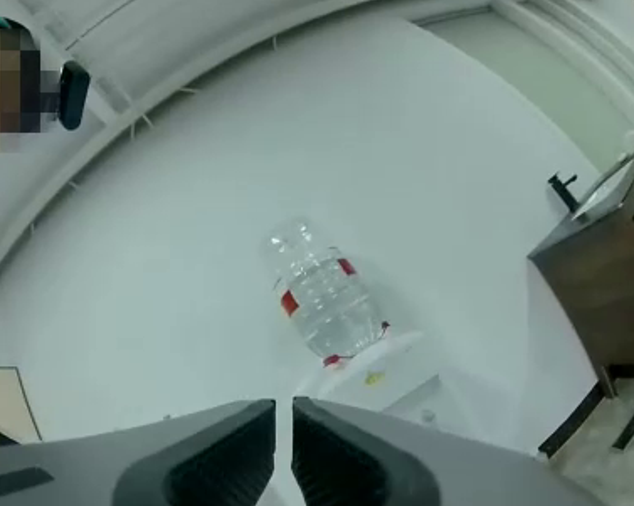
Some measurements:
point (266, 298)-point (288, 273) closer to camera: point (288, 273)
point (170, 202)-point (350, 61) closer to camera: point (170, 202)
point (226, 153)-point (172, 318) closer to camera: point (172, 318)
